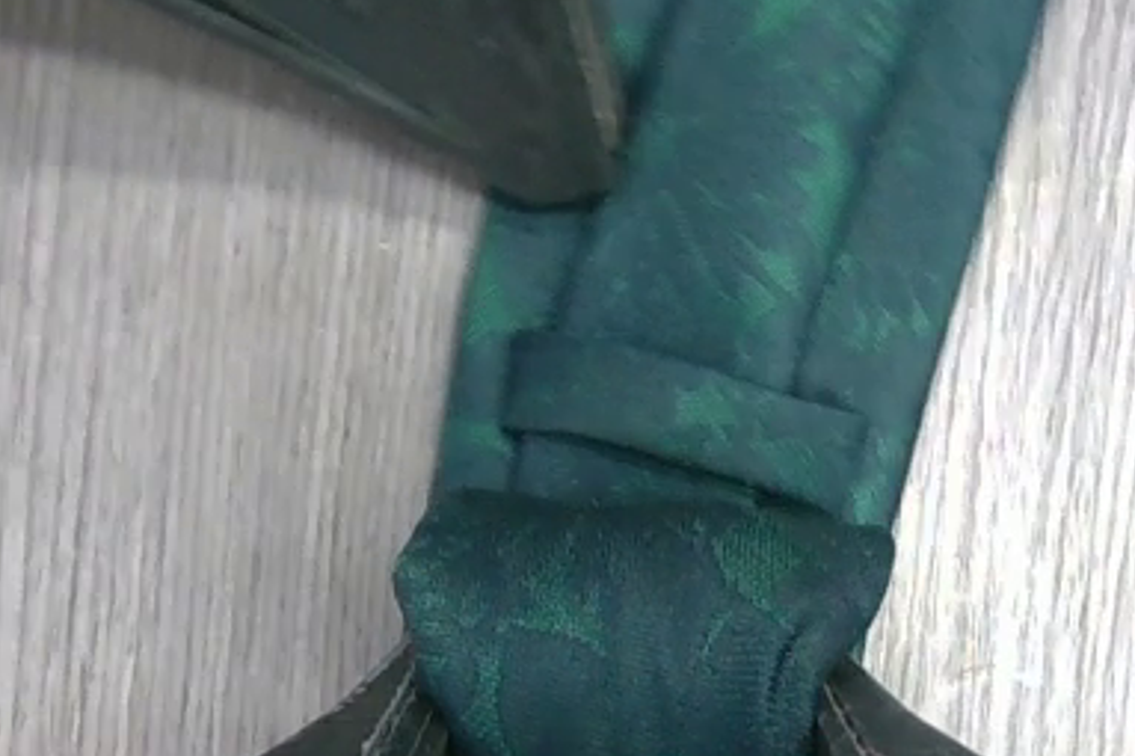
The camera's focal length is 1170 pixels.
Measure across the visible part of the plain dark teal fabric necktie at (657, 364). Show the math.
Actual span: about 6.2 cm
Edge pixels: (464, 316), (913, 429)
Span in the image = sqrt((913 - 464)^2 + (429 - 316)^2) = 463 px
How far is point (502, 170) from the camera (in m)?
0.147
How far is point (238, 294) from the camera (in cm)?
16.2
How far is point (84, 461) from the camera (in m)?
0.162
